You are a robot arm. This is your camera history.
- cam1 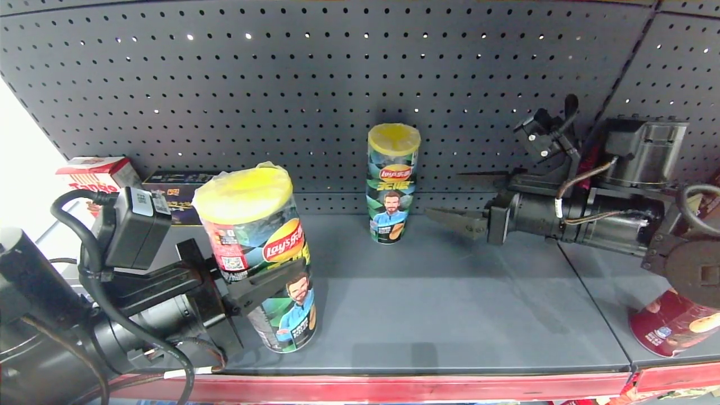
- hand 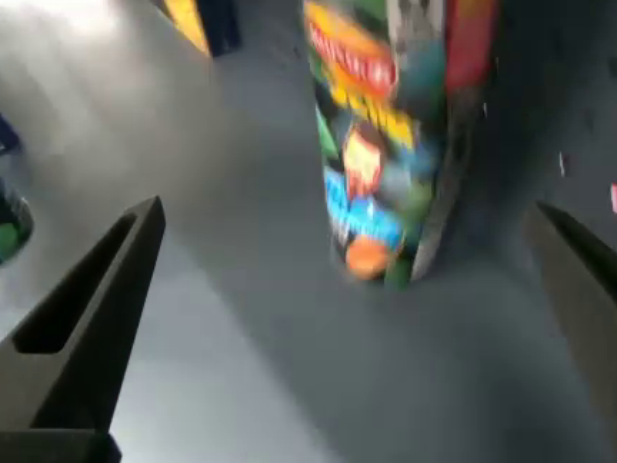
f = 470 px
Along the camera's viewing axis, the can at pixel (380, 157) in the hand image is 21.2 centimeters out.
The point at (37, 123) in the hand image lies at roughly 44.4 centimeters from the camera.
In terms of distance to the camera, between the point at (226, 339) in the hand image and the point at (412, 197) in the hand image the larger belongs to the point at (226, 339) in the hand image.
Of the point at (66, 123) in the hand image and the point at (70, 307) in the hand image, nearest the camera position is the point at (70, 307) in the hand image.
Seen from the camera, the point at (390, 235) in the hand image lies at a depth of 25.5 centimeters.
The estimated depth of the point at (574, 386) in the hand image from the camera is 25.9 centimeters.
